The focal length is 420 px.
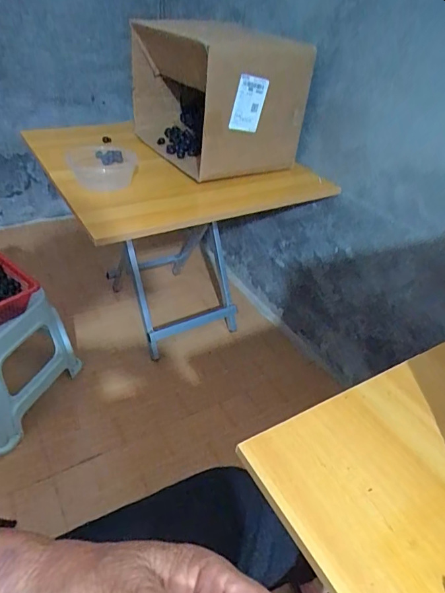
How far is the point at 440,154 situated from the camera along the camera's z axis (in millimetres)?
802

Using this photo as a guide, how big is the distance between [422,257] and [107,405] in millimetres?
823

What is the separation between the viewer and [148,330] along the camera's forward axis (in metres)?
1.168

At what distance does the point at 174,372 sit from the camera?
1162 millimetres

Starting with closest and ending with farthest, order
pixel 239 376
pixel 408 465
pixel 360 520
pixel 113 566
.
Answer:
pixel 113 566, pixel 360 520, pixel 408 465, pixel 239 376

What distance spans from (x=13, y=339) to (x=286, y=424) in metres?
0.645

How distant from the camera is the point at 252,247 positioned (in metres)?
1.415

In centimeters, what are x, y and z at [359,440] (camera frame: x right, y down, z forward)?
(14.9, 15.6, 45.6)

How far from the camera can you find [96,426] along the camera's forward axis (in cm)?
103.1

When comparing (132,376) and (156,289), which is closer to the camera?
(132,376)

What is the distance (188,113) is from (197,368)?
2.372 feet

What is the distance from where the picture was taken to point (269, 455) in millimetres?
433

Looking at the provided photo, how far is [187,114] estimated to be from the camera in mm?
1193

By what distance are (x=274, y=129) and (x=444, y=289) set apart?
1.713 feet

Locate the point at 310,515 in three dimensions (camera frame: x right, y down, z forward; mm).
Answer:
(83, 205, 394)

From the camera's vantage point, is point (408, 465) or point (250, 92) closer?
point (408, 465)

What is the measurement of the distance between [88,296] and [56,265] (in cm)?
22.8

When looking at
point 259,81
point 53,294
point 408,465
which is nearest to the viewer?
point 408,465

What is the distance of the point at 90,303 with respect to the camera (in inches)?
53.98

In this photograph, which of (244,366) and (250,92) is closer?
(250,92)

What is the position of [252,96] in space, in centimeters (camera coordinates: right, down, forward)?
(6.5, -43.2, 91.0)

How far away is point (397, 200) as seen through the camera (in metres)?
0.904

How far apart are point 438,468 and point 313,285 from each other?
2.706 feet
